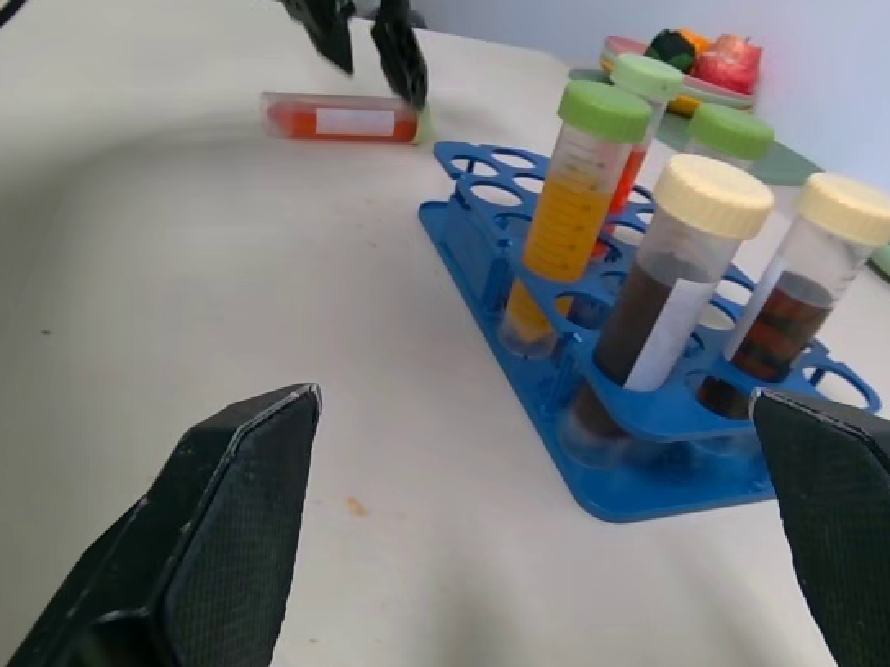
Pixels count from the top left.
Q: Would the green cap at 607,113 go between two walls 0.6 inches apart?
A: no
